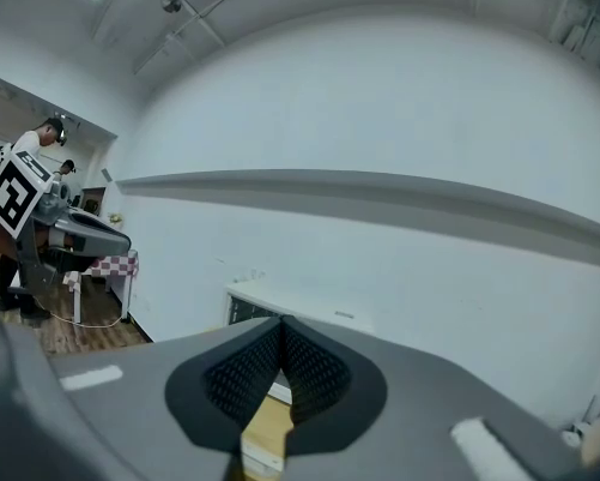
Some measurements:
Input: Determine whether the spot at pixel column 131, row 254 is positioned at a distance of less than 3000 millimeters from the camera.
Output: Yes
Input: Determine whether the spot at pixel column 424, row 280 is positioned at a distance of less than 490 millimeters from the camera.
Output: No
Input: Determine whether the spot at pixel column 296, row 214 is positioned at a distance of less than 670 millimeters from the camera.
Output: No
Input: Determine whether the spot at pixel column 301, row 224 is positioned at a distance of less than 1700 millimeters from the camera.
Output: Yes
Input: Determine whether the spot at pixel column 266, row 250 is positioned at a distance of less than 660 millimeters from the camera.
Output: No
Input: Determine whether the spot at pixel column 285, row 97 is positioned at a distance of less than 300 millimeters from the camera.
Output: No
